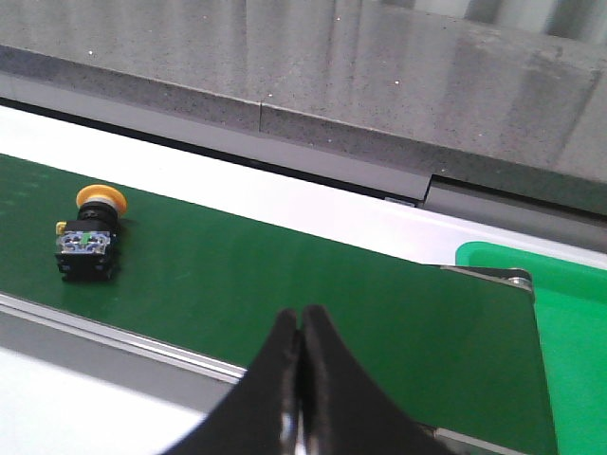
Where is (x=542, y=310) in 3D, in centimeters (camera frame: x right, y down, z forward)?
(24.1, 9.4, 47.0)

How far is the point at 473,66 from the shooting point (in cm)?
75.4

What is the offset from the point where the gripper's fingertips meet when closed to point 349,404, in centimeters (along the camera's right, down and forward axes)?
(0.5, -0.3, -4.4)

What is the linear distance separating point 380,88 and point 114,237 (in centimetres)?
41.7

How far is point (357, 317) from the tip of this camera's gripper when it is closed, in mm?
242

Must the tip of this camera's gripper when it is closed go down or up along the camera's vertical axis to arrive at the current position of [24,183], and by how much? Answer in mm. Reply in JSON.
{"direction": "up", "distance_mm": 62}

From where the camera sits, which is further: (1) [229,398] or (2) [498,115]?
(2) [498,115]

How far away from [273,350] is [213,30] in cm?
72.3

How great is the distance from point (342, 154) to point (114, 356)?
1.105 ft

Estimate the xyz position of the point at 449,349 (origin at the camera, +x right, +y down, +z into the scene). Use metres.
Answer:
(0.107, 0.096, 0.338)

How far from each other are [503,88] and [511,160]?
0.224 metres

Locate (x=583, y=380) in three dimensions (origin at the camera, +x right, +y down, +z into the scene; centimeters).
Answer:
(24.6, 14.3, 40.9)

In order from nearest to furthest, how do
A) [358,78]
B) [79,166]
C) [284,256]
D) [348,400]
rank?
1. [348,400]
2. [284,256]
3. [79,166]
4. [358,78]

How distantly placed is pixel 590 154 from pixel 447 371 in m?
0.376

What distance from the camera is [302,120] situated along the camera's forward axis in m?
0.553

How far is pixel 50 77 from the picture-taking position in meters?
0.611

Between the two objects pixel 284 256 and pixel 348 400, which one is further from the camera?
pixel 284 256

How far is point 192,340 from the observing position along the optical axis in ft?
1.044

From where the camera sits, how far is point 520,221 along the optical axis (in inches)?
22.54

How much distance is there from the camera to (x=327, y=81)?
2.077 ft

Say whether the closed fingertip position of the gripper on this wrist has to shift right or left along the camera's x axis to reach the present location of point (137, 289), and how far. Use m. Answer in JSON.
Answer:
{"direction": "left", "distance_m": 0.123}

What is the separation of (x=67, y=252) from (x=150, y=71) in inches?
12.97

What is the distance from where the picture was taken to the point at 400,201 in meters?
0.598

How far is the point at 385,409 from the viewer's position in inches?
2.77

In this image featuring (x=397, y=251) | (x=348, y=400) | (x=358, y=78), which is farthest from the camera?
(x=358, y=78)

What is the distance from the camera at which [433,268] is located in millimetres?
402

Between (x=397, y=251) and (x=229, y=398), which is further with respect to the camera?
(x=397, y=251)
